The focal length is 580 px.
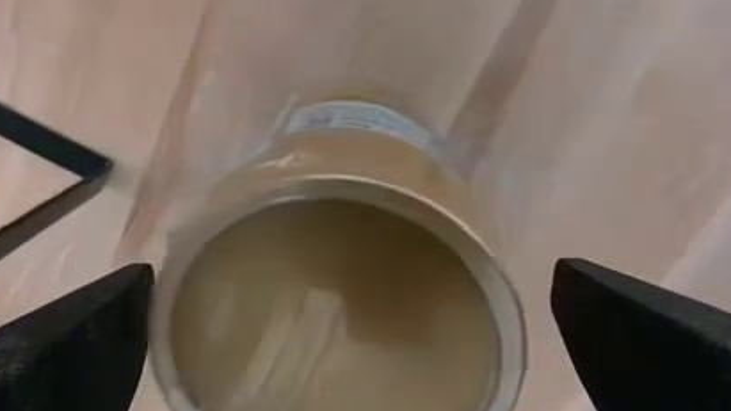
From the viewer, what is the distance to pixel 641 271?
20.5cm

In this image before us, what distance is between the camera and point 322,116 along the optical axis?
18.3 centimetres

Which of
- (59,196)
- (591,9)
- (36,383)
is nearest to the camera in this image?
(36,383)

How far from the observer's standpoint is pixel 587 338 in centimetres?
9.9

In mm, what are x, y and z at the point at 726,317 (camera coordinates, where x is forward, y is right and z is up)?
(84, 48, -15)

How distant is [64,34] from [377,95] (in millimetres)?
105

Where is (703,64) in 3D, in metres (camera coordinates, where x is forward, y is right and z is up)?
(0.181, 0.099, 0.042)

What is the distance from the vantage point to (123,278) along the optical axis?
0.091 meters

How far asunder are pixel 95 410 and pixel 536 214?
154mm

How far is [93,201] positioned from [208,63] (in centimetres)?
6.8

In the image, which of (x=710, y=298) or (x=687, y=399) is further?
(x=710, y=298)

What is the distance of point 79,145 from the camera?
190mm

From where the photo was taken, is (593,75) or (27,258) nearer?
(593,75)

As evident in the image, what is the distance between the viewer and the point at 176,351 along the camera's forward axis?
96mm

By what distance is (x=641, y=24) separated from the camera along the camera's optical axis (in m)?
0.177

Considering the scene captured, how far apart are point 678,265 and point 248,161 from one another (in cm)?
14.7

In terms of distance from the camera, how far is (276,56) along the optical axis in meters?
0.180
